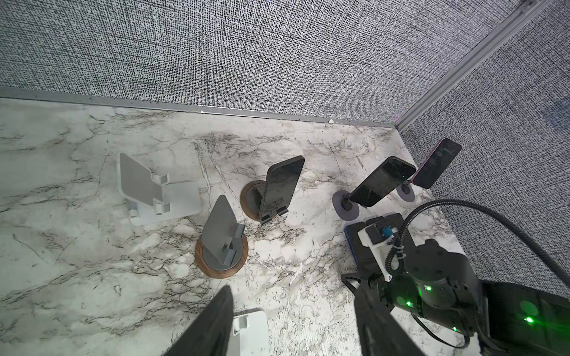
(1) For alignment with the big dark phone @ (394, 171), what lateral step should the arm take? (Unit: inches) Roughly is fine. Answer in a sentence.
Solution: The left/right gap between the gripper fingers and the big dark phone @ (394, 171) measures 8 inches to the right.
(2) From the tips of the fingers, how far forward along the approach axis is the big dark phone @ (394, 171)? (Unit: inches) Roughly is fine. Answer in a sentence.
Solution: Depth-wise, along the approach, the big dark phone @ (394, 171) lies in front of the fingers by 12 inches.
